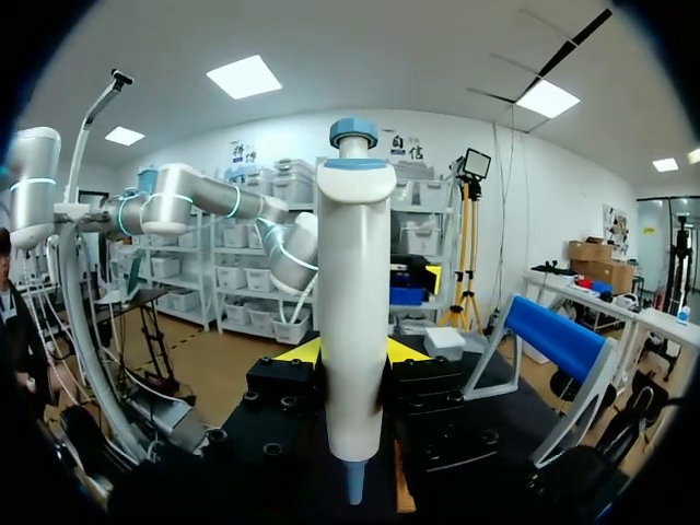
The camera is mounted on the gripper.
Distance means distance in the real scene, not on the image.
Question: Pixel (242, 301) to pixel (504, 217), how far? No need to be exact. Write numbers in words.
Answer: three hundred twenty-two centimetres

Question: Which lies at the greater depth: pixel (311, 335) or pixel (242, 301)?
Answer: pixel (242, 301)

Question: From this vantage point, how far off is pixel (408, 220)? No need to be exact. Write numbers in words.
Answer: two hundred twenty-three centimetres

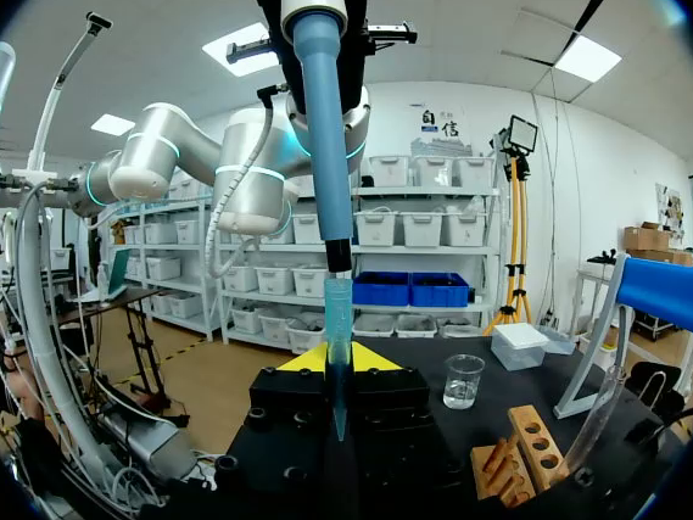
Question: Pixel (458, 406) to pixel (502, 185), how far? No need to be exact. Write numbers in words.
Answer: one hundred seventy-eight centimetres

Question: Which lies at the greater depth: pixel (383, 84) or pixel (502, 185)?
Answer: pixel (383, 84)

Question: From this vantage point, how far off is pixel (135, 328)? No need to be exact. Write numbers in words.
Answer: two hundred twenty-two centimetres

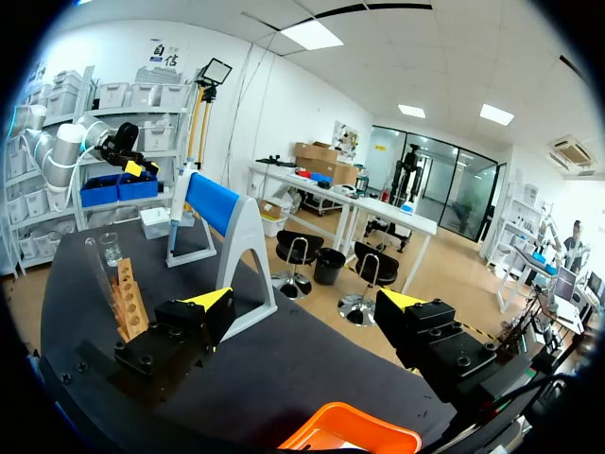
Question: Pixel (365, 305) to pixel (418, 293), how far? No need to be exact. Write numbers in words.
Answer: eighty-one centimetres

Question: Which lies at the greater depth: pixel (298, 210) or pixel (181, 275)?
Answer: pixel (298, 210)

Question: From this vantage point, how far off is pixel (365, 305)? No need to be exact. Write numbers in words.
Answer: one hundred forty-six centimetres

